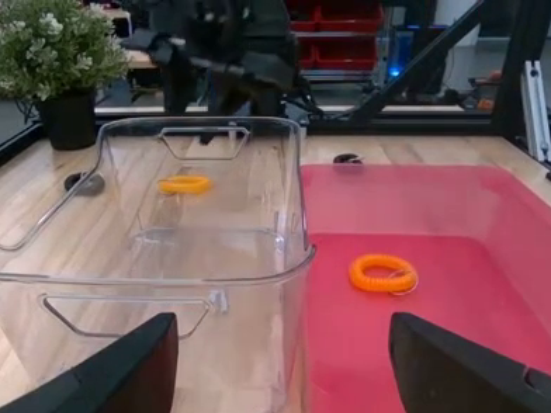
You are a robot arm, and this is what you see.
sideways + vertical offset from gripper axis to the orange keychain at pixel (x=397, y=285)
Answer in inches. 4.3 inches right, 3.5 inches down.
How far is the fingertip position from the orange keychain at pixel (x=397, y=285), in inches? 10.9 inches.
